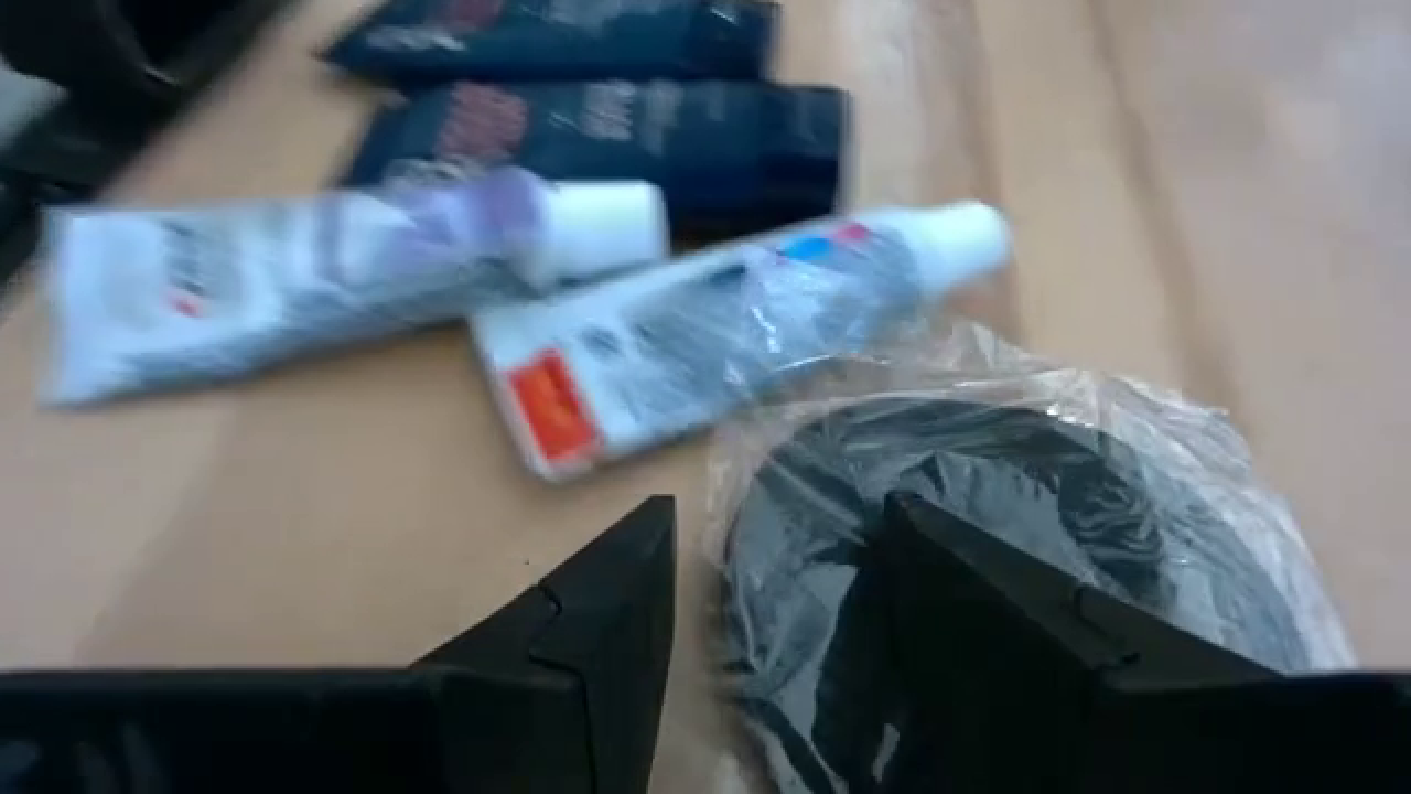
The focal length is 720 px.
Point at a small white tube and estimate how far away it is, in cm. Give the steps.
Position in the image: (203, 294)
Endpoints: (52, 308), (667, 252)
Apparent span = sqrt((667 - 52)**2 + (308 - 252)**2) = 618 px
Real span ~ 9.6 cm
Distance from the camera = focal length * real span / apparent span = 720 * 9.6 / 618 = 11.2 cm
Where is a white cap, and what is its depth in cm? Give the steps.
Position in the image: (605, 217)
Endpoints: (574, 182), (599, 276)
Apparent span = sqrt((599 - 574)**2 + (276 - 182)**2) = 97 px
Real span ~ 1.6 cm
Distance from the camera = focal length * real span / apparent span = 720 * 1.6 / 97 = 11.9 cm
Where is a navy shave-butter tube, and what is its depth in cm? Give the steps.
Position in the image: (737, 144)
Endpoints: (353, 157), (841, 157)
Apparent span = 841 - 353 = 488 px
Real span ~ 9.0 cm
Distance from the camera = focal length * real span / apparent span = 720 * 9.0 / 488 = 13.3 cm
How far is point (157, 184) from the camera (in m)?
0.128
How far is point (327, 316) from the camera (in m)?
0.111
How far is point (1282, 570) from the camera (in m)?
0.111
